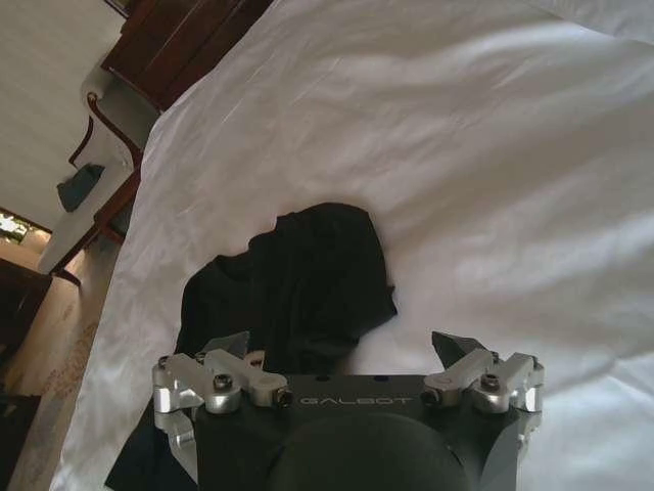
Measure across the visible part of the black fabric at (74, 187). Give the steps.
Physical size ≈ 44.0 cm
Opposite edges: (61, 201), (98, 165)
Apparent size = √((98 − 61)² + (201 − 165)²) = 52 px
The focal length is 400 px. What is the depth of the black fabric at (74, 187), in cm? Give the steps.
Depth = focal length × physical size / apparent size = 400 × 44.0 / 52 = 338.5 cm
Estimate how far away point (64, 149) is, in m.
3.529
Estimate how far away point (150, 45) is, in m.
2.654
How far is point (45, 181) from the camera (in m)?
3.706
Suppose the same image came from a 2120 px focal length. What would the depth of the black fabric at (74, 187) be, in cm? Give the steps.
Depth = focal length × physical size / apparent size = 2120 × 44.0 / 52 = 1793.8 cm
